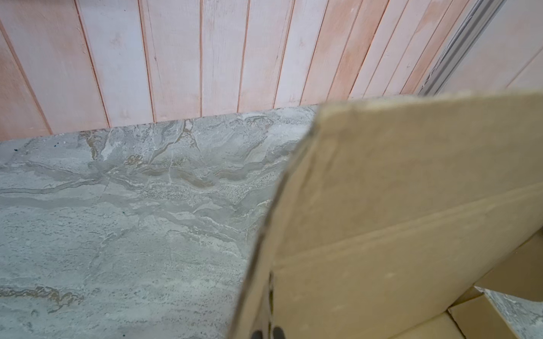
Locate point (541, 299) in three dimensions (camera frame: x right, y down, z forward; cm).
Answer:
(24.9, 11.3, 23.0)

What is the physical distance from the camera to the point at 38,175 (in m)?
0.307

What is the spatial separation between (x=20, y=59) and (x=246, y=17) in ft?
0.924

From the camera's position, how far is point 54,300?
0.737ft

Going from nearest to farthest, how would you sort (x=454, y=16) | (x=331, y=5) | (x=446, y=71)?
(x=331, y=5) < (x=454, y=16) < (x=446, y=71)

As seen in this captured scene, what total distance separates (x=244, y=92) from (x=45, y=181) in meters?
0.314

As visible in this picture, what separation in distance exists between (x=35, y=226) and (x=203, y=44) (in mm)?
300

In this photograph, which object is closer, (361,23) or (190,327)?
(190,327)

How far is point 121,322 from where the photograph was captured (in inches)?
8.84

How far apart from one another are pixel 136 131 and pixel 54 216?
15.7cm

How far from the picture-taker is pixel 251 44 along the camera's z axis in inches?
16.78

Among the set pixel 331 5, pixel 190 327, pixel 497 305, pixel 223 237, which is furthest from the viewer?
pixel 331 5

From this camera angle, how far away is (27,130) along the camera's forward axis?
0.344 metres

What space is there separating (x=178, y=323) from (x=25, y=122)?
32.1cm

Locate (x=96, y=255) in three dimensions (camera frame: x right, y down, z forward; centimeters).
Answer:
(-18.5, 8.5, 25.9)

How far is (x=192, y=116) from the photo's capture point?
451mm

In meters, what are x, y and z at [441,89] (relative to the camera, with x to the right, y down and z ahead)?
(0.451, -0.195, 0.715)

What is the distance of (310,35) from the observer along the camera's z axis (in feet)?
1.536

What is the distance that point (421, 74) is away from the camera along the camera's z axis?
0.700 metres

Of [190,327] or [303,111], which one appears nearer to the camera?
[190,327]

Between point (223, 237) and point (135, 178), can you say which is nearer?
point (223, 237)

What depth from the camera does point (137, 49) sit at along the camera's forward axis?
0.353 meters
